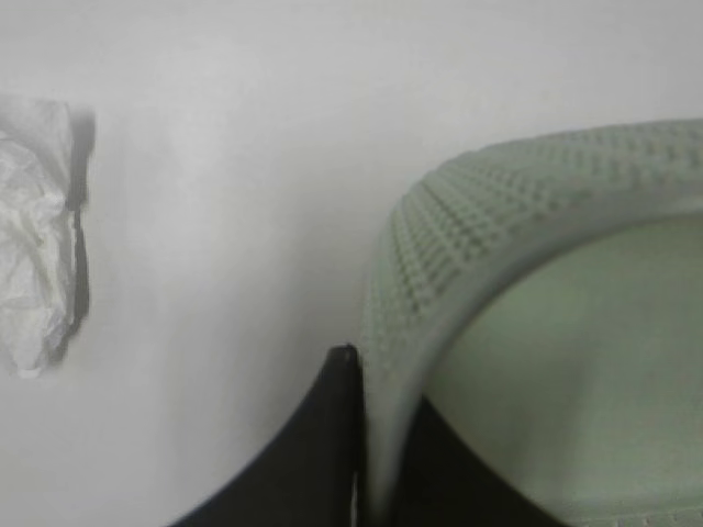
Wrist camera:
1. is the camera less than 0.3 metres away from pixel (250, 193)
yes
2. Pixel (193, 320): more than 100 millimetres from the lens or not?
yes
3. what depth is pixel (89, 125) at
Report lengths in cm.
20.6
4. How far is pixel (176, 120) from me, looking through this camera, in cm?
21.0
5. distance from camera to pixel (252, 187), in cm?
21.7
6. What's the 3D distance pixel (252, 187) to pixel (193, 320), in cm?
5.9
